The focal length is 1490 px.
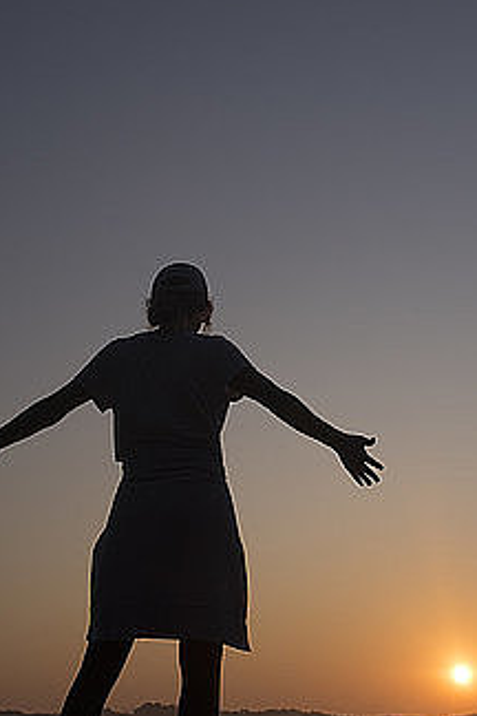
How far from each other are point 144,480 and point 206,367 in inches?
25.8

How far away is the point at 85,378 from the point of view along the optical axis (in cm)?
788

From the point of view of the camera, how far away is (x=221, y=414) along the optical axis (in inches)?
302

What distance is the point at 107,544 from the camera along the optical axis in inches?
302

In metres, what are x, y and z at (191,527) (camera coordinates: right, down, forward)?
(-0.24, 0.84, 7.46)

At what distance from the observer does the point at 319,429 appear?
24.9 ft

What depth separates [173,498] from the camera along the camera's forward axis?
295 inches

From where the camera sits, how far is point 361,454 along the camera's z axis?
25.0 ft

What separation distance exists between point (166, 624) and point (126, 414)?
3.55ft

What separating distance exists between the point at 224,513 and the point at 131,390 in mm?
790

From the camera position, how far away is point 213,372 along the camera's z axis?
7.56 metres

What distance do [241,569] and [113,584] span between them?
0.65m

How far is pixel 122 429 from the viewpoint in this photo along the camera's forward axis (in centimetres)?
772

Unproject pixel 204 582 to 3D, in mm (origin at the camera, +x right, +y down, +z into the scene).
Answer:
(-169, 1104, 7409)

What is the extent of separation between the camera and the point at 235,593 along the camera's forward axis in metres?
7.51

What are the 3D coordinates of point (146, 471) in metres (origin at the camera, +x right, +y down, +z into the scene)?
(-0.47, 0.58, 7.61)
